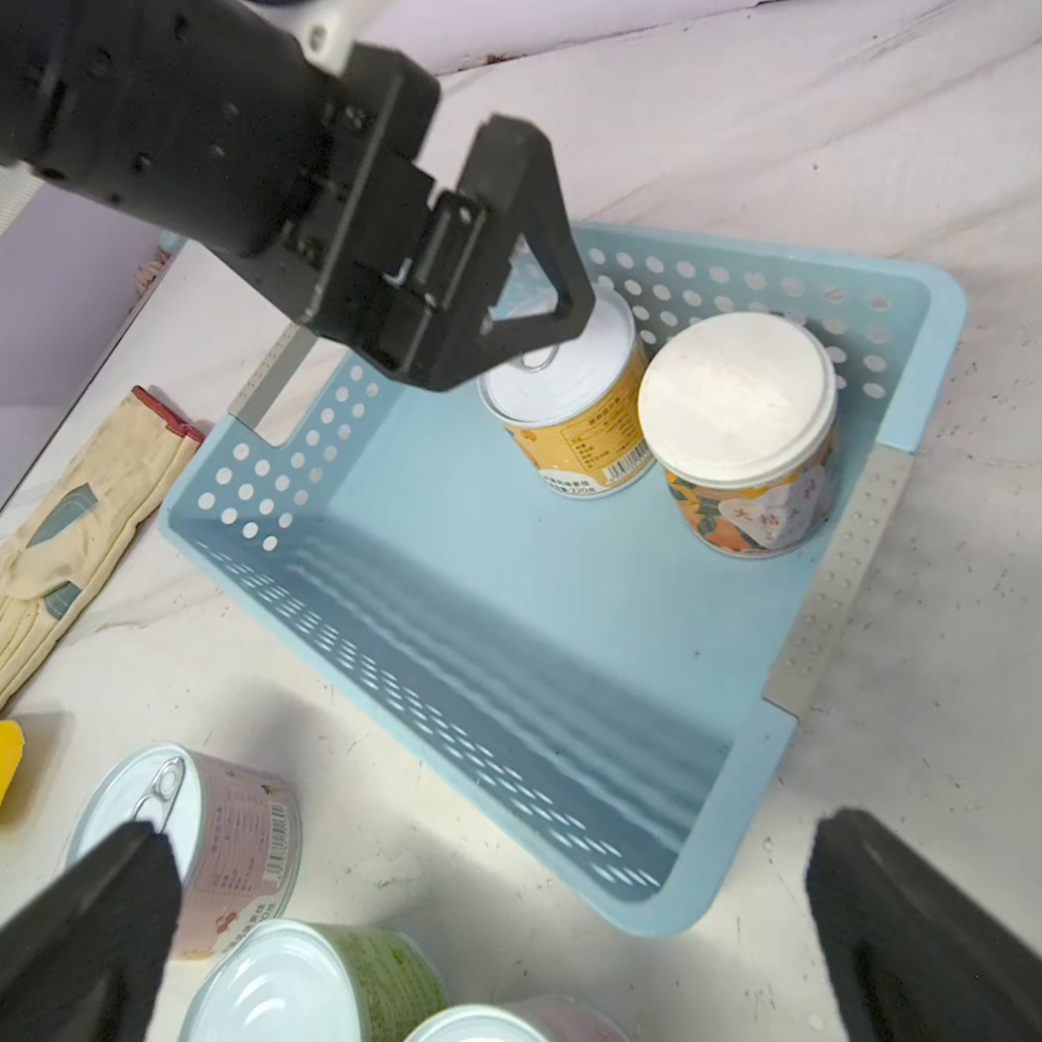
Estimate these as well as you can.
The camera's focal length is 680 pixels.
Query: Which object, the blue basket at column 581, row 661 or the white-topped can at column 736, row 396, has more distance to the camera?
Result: the blue basket
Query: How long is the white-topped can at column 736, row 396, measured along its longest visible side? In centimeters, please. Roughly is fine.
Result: 9 centimeters
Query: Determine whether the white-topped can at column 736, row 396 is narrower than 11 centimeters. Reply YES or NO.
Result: YES
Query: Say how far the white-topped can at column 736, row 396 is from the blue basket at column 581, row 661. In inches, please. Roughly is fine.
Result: 5 inches
